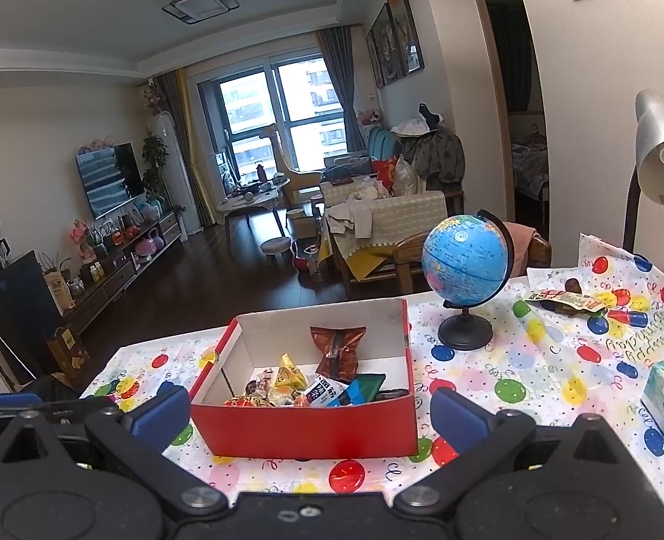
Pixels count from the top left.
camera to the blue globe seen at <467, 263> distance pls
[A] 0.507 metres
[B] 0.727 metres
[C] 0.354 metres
A
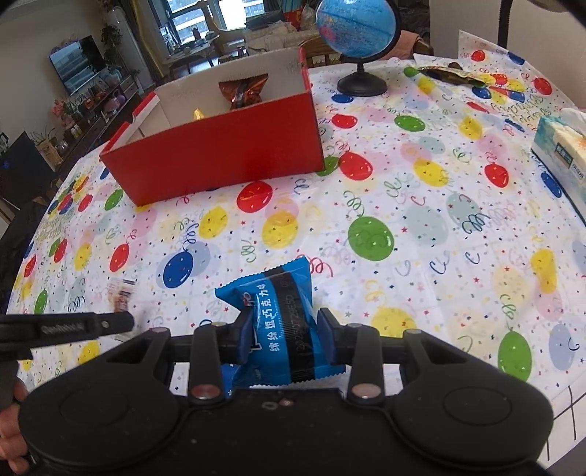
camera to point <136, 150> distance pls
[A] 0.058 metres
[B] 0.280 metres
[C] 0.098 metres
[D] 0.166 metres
B
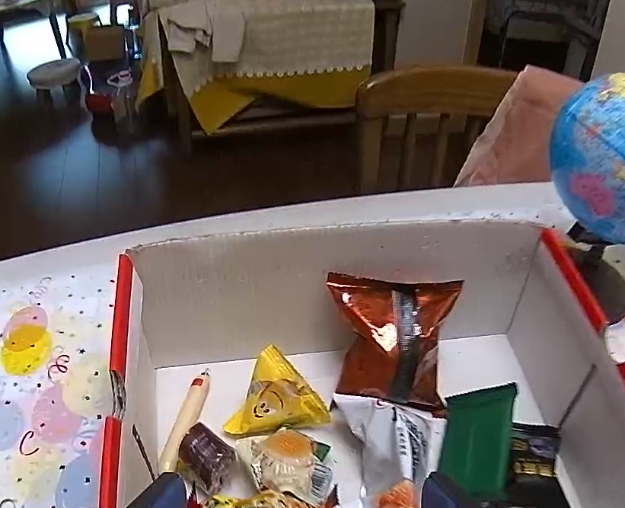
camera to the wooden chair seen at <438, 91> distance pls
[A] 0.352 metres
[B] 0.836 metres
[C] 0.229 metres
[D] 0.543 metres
B
